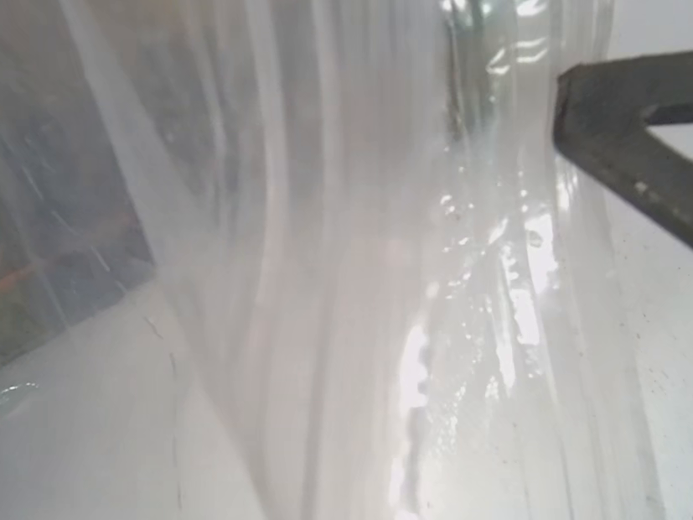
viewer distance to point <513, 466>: 24.9 cm
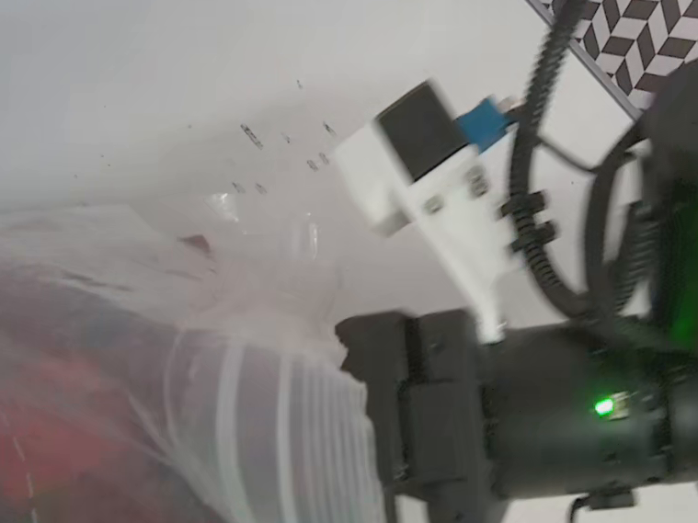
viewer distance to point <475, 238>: 21.6 cm
